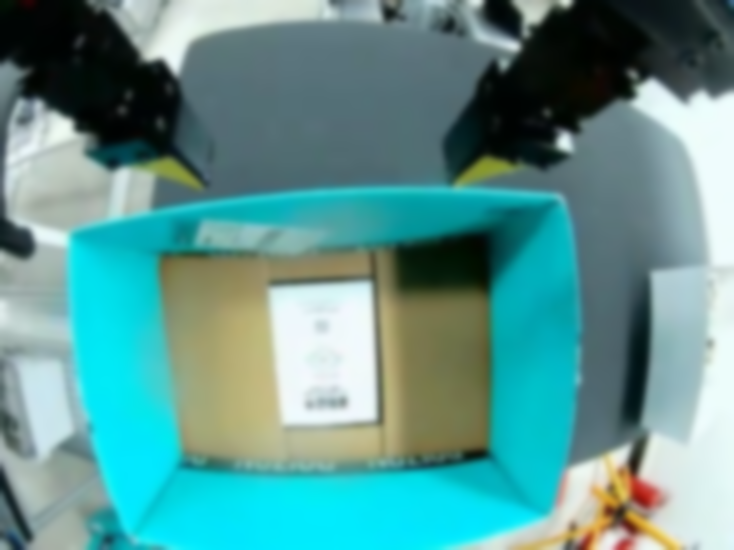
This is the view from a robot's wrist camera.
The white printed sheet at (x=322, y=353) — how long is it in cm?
~16.7 cm.
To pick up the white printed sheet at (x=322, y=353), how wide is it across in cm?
~11.3 cm.
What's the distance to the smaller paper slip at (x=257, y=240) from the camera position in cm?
~27.4 cm.
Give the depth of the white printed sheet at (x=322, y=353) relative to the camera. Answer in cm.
~34.8 cm.
